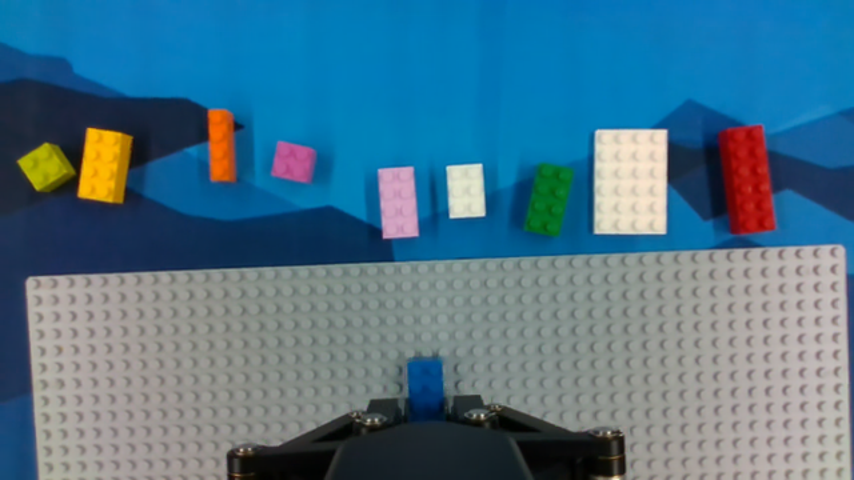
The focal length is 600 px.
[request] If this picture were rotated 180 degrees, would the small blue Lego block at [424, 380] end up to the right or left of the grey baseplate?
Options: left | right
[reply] right
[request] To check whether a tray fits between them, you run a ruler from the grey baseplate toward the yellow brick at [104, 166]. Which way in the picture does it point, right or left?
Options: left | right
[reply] left
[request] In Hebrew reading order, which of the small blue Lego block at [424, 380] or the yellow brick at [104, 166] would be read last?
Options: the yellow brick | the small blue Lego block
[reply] the yellow brick
